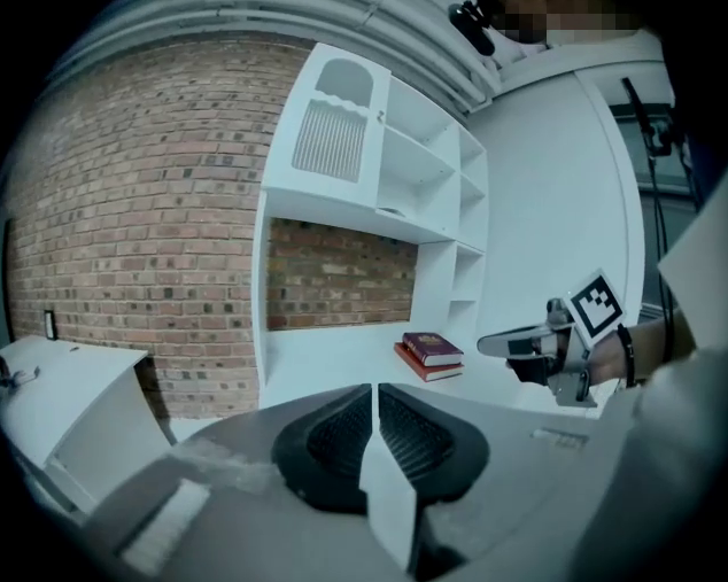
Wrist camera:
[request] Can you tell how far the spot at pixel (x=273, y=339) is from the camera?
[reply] Roughly 0.605 m.
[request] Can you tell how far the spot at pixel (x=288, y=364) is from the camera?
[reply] Roughly 0.530 m.
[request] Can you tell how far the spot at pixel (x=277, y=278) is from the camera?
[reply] Roughly 0.649 m.
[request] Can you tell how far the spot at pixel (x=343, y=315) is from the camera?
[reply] Roughly 0.801 m.
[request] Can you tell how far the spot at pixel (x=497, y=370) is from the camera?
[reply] Roughly 0.538 m.
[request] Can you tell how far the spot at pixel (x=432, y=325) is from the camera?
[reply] Roughly 0.756 m.
